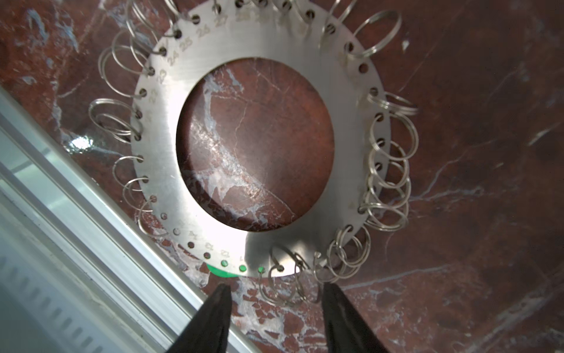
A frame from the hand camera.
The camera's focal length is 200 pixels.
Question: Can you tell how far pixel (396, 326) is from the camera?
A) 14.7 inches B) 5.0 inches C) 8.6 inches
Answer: B) 5.0 inches

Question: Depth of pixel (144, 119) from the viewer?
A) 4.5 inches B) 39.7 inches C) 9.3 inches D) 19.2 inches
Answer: A) 4.5 inches

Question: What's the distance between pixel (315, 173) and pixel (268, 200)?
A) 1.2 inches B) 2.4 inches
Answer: A) 1.2 inches

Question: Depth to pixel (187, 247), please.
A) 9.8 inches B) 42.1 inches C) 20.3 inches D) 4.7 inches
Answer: D) 4.7 inches

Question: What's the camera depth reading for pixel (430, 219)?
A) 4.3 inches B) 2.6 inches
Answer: A) 4.3 inches

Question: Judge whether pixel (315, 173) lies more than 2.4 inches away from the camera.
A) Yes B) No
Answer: A) Yes

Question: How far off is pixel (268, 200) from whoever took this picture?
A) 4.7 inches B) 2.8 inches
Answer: A) 4.7 inches

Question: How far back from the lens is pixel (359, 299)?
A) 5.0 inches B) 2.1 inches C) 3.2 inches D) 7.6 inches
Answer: A) 5.0 inches

